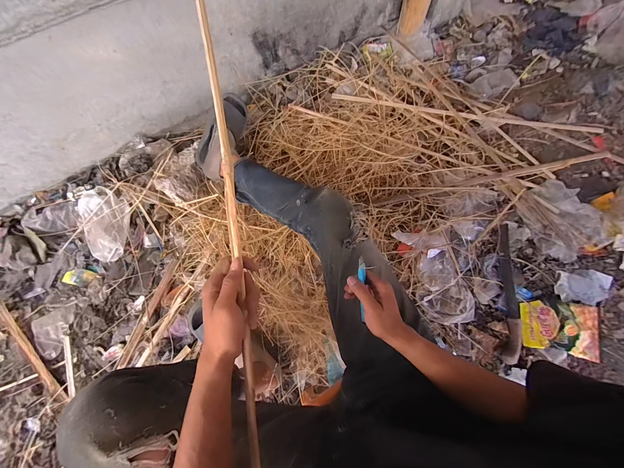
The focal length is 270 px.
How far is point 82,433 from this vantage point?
30.7cm

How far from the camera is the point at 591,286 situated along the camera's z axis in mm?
764

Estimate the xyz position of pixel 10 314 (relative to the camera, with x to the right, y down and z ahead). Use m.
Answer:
(-0.950, 0.253, 0.846)

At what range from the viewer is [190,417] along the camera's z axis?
0.316 metres

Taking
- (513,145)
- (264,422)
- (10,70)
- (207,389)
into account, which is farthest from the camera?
(513,145)

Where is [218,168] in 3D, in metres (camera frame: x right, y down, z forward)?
(-0.294, -0.206, 0.839)

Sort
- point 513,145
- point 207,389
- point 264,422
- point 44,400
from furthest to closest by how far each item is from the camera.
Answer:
point 513,145 > point 44,400 > point 264,422 > point 207,389

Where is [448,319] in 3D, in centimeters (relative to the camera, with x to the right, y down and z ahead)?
(39.8, 25.0, 78.1)

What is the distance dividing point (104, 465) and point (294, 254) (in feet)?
2.008

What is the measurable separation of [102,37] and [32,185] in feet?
1.833

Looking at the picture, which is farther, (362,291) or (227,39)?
(227,39)

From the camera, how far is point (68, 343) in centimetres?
77.6

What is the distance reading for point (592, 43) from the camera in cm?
101.2

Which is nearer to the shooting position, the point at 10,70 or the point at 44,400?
the point at 10,70

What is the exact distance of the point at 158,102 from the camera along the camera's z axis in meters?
0.875

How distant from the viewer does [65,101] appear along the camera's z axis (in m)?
0.743

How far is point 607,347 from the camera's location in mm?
714

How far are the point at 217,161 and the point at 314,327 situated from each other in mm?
583

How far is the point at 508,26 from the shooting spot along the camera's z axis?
3.605 ft

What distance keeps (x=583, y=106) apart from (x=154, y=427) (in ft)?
4.731

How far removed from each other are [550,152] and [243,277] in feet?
3.532

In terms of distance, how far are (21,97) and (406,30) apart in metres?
1.270

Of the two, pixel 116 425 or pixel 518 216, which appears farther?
pixel 518 216
